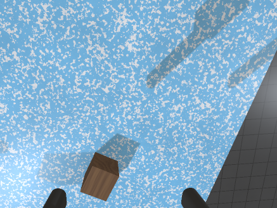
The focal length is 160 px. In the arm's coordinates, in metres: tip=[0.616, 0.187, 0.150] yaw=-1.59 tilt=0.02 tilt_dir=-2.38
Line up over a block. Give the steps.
Block: pixel (100, 177)
Where the gripper would land: (117, 142)
Gap right in the image ≈ -0.023 m
Gap up in the image ≈ -0.030 m
Image right, in the arm's axes = (cos(yaw), sin(yaw)) = (cos(-1.59), sin(-1.59)) = (-0.019, -1.000)
Image up, in the arm's axes = (-sin(yaw), cos(yaw)) = (1.000, -0.019)
Move = gap right × image right + gap up × image up = -0.023 × (-0.019, -1.000) + (-0.030) × (1.000, -0.019) = (-0.030, 0.024) m
New position = tip + move = (0.616, 0.187) + (-0.030, 0.024) = (0.586, 0.211) m
Length of the move = √((-0.030)² + 0.024²) = 0.038 m
Already lined up (within 0.02 m)? 0.038 ≥ 0.02, so no
